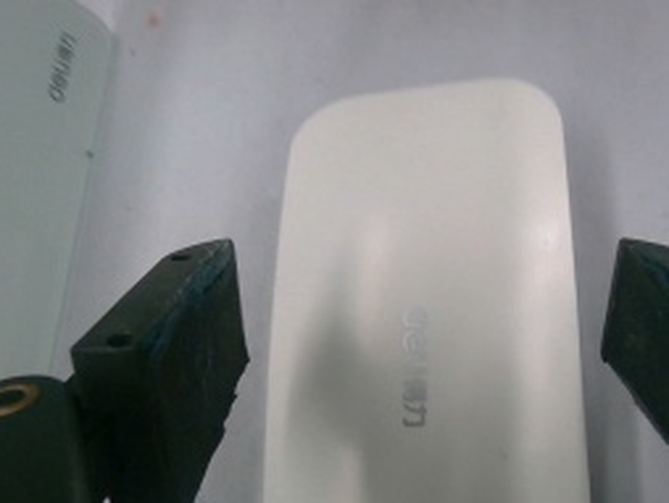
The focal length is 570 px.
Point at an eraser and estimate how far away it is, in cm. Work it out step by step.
Pixel: (430, 383)
Opposite edges: (269, 355), (578, 355)
Span in pixels = 578 - 269 = 309 px
Physical span ≈ 6.2 cm
Depth = focal length * physical span / span in pixels = 570 * 6.2 / 309 = 11.4 cm
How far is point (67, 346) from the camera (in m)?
0.158
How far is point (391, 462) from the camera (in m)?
0.109
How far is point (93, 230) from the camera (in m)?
0.166
